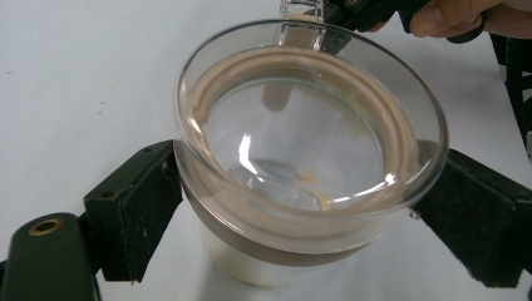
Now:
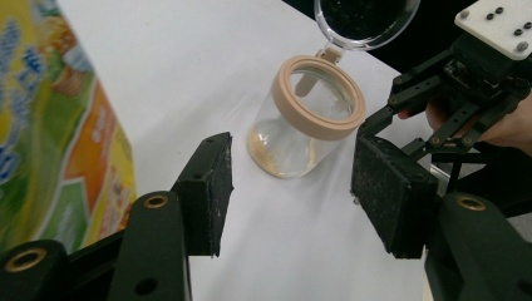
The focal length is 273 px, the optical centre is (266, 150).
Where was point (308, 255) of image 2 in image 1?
out of view
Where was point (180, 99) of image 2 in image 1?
[71, 191]
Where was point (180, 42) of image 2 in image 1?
[67, 85]
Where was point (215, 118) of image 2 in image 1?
hidden
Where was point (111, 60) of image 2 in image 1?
out of view
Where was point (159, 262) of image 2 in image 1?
on the gripper
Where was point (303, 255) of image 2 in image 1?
out of view
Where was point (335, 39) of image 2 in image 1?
out of view
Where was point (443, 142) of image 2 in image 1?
moved
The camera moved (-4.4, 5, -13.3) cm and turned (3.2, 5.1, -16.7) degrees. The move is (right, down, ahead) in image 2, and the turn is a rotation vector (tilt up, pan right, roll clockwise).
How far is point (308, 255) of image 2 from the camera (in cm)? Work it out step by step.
In image 1: out of view, so can't triangulate
Depth ≈ 24.4 cm
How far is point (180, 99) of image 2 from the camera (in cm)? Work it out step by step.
In image 1: (71, 191)
Lens distortion: small
Corrected for the turn = (71, 191) rotated by (-3.2, -5.1, 16.7) degrees = (25, 144)
Shift in x = 25 - 180 = -155 px
Pixels from centre = 25 - 266 = -241 px
Depth = (focal length * move right - pixels from centre * move ahead) / shift = (273 * (-4.4) - (-241) * (-13.3)) / (-155) = (-1201.2 - 3205.3) / (-155) = -4406.5 / (-155) = 28.4 cm
